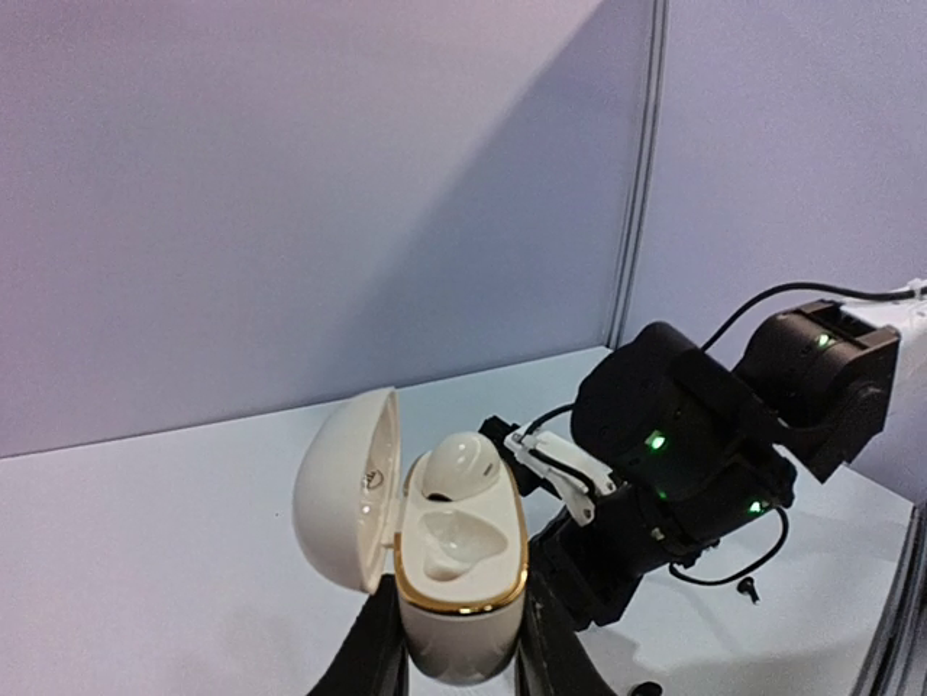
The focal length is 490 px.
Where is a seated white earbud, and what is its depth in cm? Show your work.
Location: (465, 464)
Endpoints: (422, 479), (497, 454)
Size in the image = √((497 − 422)² + (479 − 454)²) = 79 px
Physical size ≈ 1.5 cm
Depth = focal length × physical size ÷ size in the image = 490 × 1.5 ÷ 79 = 9.3 cm
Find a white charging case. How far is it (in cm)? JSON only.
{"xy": [458, 551], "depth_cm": 7.9}
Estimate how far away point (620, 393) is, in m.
0.212
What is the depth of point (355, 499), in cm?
6.8
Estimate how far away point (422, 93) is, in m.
0.612
